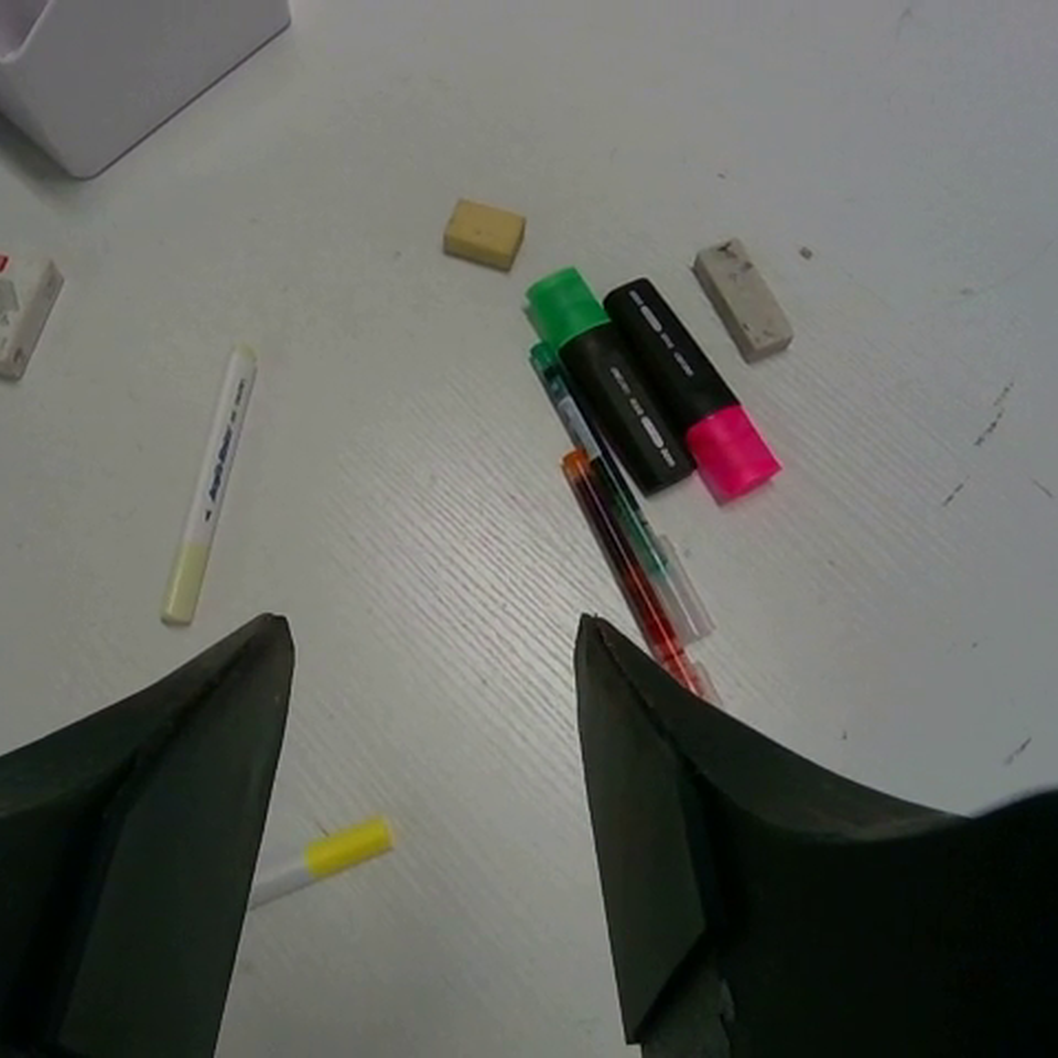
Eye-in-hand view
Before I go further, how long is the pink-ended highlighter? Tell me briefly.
The span of the pink-ended highlighter along its longest direction is 0.106 m.

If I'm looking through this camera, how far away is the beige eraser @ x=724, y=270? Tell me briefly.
The beige eraser @ x=724, y=270 is at a depth of 0.380 m.

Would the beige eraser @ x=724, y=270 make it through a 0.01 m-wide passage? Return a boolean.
false

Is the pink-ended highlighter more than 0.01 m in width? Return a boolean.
true

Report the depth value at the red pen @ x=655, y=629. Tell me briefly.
In this image, the depth of the red pen @ x=655, y=629 is roughly 0.334 m.

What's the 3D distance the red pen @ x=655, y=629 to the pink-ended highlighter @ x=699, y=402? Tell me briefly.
The Euclidean distance from the red pen @ x=655, y=629 to the pink-ended highlighter @ x=699, y=402 measures 0.096 m.

